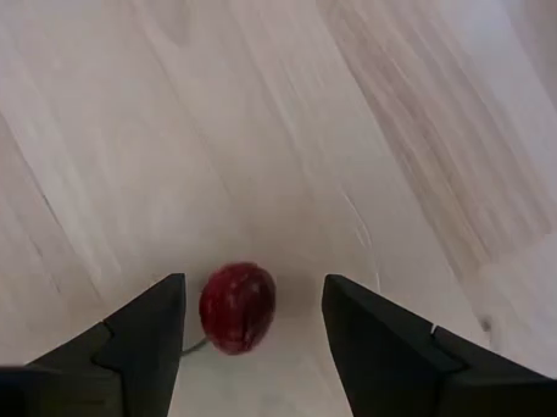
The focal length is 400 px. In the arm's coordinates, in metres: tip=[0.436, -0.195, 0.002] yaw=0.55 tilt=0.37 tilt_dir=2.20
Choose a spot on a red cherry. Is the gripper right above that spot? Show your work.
Red cherry: pixel (237, 309)
Spot straight below the gripper: (258, 292)
Gap right in the picture ≈ -0.006 m
Gap up in the picture ≈ -0.001 m
Picture right, in the arm's axes = (cos(yaw), sin(yaw)) = (cos(0.55), sin(0.55)) = (0.853, 0.523)
Picture up, in the arm's axes = (-sin(yaw), cos(yaw)) = (-0.523, 0.853)
Move = gap right × picture right + gap up × picture up = -0.006 × (0.853, 0.523) + (-0.001) × (-0.523, 0.853) = (-0.005, -0.004) m
New position = tip + move = (0.436, -0.195) + (-0.005, -0.004) = (0.431, -0.199) m
Length of the move = √((-0.005)² + (-0.004)²) = 0.006 m
Lined up (within 0.02 m)? 0.006 < 0.02, so yes
